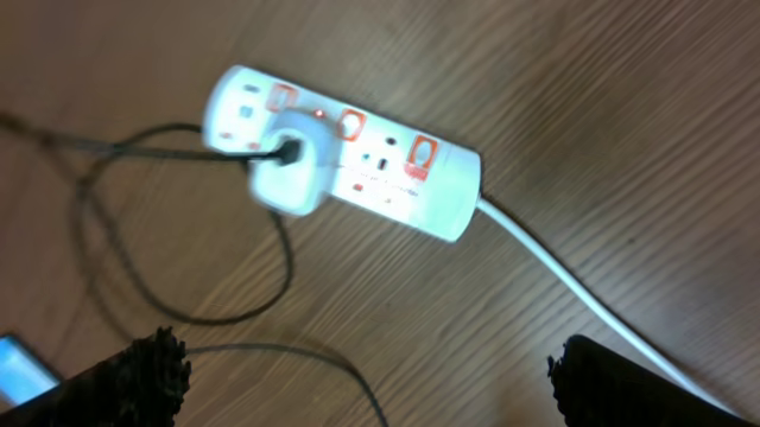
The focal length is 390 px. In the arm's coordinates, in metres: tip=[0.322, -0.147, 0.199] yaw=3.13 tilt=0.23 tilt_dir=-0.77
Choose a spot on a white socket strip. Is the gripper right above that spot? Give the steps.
White socket strip: pixel (407, 176)
Going straight down, the gripper lands at: (422, 192)
Gap right in the image ≈ -0.010 m
Gap up in the image ≈ 0.012 m
Image right, in the arm's axes = (cos(yaw), sin(yaw)) = (cos(3.13), sin(3.13)) = (-1.000, 0.012)
Image up, in the arm's axes = (-sin(yaw), cos(yaw)) = (-0.012, -1.000)
Move = gap right * image right + gap up * image up = -0.010 * (-1.000, 0.012) + 0.012 * (-0.012, -1.000) = (0.010, -0.012) m
Goal = tip + move = (0.322, -0.147) + (0.010, -0.012) = (0.332, -0.159) m
Distance to move = sqrt(0.010^2 + (-0.012)^2) = 0.016 m
Lined up (within 0.02 m)? 0.016 < 0.02, so yes
